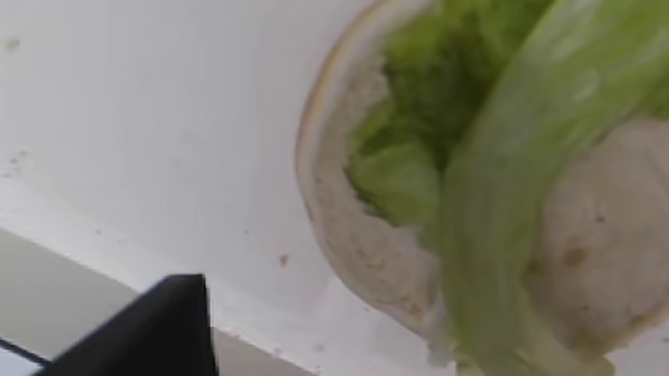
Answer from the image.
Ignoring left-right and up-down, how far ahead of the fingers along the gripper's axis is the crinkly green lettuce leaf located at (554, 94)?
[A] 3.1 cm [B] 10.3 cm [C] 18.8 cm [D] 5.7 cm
[A]

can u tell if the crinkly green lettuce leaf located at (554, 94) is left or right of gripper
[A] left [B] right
[B]

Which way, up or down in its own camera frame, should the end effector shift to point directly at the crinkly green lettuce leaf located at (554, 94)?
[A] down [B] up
[B]

